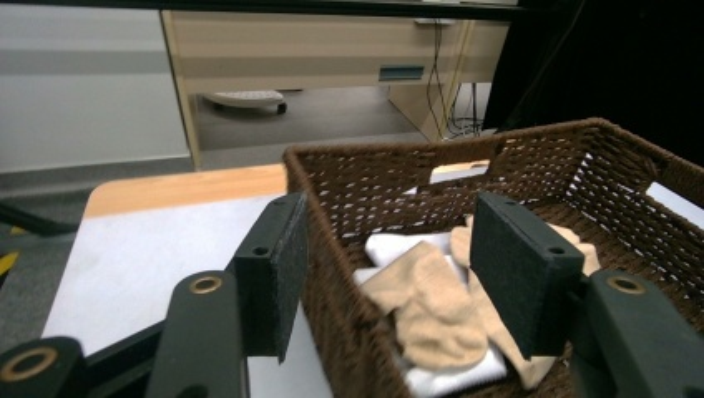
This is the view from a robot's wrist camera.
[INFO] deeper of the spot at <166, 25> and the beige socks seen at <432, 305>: spot at <166, 25>
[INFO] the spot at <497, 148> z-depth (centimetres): 38.7
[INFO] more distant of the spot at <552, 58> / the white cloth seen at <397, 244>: spot at <552, 58>
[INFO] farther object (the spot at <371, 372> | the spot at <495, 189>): spot at <495, 189>
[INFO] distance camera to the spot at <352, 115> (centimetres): 210.8
